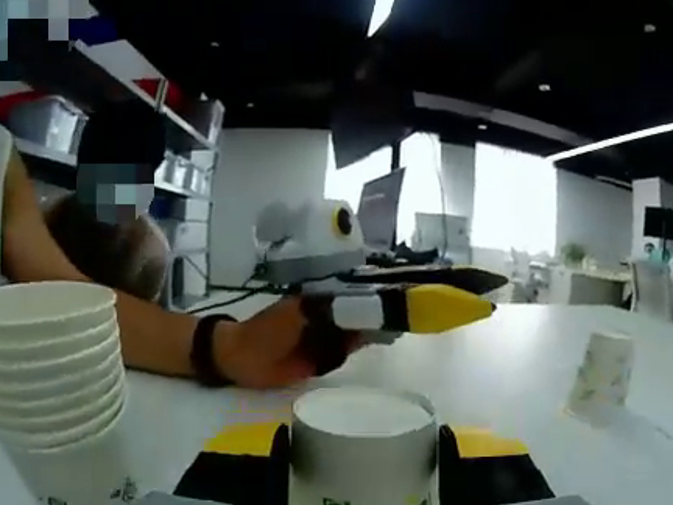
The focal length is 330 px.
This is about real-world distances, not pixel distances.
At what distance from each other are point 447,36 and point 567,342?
121.46 inches

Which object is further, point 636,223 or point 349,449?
point 636,223

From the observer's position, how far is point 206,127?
10.262 ft

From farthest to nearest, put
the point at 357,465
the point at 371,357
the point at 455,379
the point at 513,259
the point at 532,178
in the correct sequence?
the point at 532,178
the point at 513,259
the point at 371,357
the point at 455,379
the point at 357,465

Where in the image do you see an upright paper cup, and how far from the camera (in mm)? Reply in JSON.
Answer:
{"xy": [362, 494], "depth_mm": 79}

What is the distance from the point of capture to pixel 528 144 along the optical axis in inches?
181.97

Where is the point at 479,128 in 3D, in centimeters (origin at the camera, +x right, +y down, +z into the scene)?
(221.3, -200.5, 463.7)

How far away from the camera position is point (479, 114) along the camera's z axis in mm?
3955

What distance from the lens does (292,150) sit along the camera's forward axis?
16.313 feet

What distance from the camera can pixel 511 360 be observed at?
0.39 meters

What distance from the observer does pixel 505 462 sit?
2.74 inches

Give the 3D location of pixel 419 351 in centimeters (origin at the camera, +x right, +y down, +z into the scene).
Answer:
(11.7, 13.9, 44.0)

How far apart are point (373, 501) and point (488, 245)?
211.01 inches

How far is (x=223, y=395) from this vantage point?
27.5 centimetres

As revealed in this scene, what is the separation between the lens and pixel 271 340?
270 mm

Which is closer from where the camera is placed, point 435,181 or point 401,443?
point 401,443

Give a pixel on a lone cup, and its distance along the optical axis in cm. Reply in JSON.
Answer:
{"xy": [603, 374], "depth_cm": 20.3}

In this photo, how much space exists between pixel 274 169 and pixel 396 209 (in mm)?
4394

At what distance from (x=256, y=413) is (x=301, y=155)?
16.477 feet
